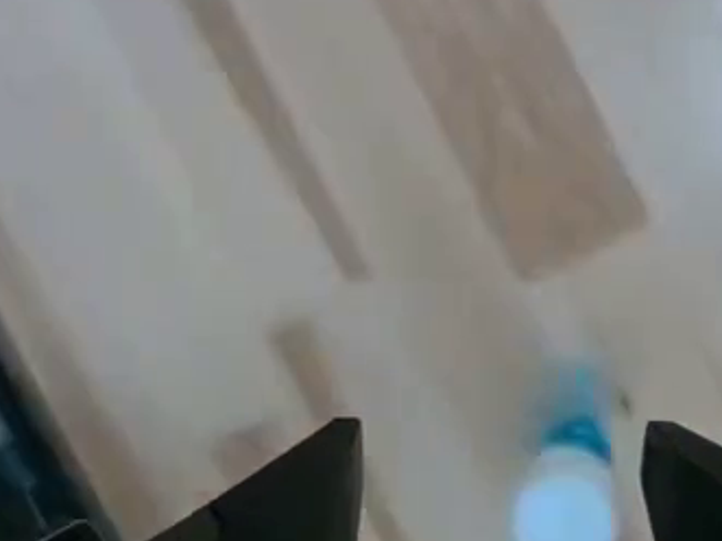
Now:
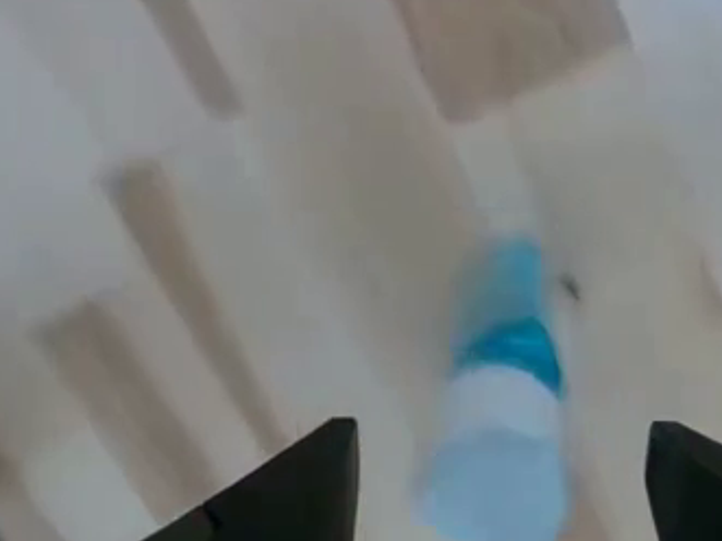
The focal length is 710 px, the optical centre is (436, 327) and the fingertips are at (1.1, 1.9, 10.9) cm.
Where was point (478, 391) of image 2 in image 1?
[549, 466]
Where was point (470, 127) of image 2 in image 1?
[539, 285]
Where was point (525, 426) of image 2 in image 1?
[583, 482]
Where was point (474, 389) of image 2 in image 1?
[545, 465]
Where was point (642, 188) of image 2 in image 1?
[672, 323]
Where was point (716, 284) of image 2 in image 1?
out of view
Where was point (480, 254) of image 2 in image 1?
[550, 379]
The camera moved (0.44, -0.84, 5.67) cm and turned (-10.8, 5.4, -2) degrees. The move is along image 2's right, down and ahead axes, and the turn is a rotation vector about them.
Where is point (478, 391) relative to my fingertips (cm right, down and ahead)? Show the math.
Match in image 1: (549, 466)
Lens distortion: small
Without the rotation = (549, 466) rotated by (10.8, -5.4, 2) degrees = (477, 332)
Disparity in y = 332 − 391 = -59 px
Pixels from centre = 332 − 327 = 5 px
Depth = (focal length × move down − pixels from centre × move ahead) / disparity = (710 × (-0.84) − 5 × 5.67) / (-59) = (-596.4 − 28.35) / (-59) = -624.75 / (-59) = 10.6 cm
Right of the camera = (x − centre x) × depth / focal length = (478 − 436) × 10.6 / 710 = 0.6 cm
Down from the camera = (y − centre y) × depth / focal length = (391 − 327) × 10.6 / 710 = 1.0 cm
From the fingertips = (right, down, depth) − fingertips = (0.6, 1.0, 10.6) − (1.1, 1.9, 10.9) = (-0.5, -0.9, -0.3) cm
Between the fingers? yes
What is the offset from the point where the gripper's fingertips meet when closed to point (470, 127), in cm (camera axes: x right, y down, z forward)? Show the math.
Match in image 1: (539, 285)
Lens distortion: small
Without the rotation = (539, 285) rotated by (10.8, -5.4, 2) degrees = (477, 151)
Disparity in y = 151 − 127 = 24 px
Pixels from centre = 151 − 327 = -176 px
Depth = (focal length × move down − pixels from centre × move ahead) / disparity = (710 × (-0.84) − (-176) × 5.67) / 24 = (-596.4 − (-997.92)) / 24 = 401.52 / 24 = 16.7 cm
Right of the camera = (x − centre x) × depth / focal length = (470 − 436) × 16.7 / 710 = 0.8 cm
Down from the camera = (y − centre y) × depth / focal length = (127 − 327) × 16.7 / 710 = -4.7 cm
From the fingertips = (right, down, depth) − fingertips = (0.8, -4.7, 16.7) − (1.1, 1.9, 10.9) = (-0.3, -6.6, 5.8) cm
Between the fingers? no
